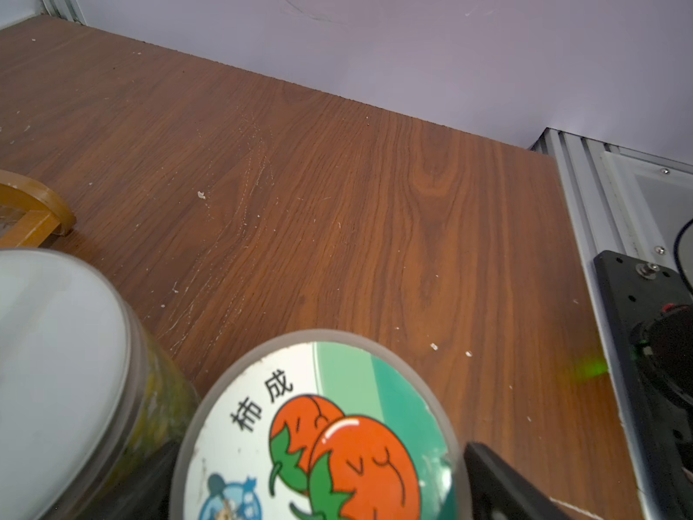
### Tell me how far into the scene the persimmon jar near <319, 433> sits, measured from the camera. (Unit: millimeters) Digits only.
73

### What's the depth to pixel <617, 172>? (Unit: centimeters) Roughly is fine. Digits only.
38

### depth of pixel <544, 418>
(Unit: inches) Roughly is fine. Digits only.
8

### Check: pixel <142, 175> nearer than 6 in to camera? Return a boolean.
False

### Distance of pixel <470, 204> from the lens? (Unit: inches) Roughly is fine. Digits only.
12

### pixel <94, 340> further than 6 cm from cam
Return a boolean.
True

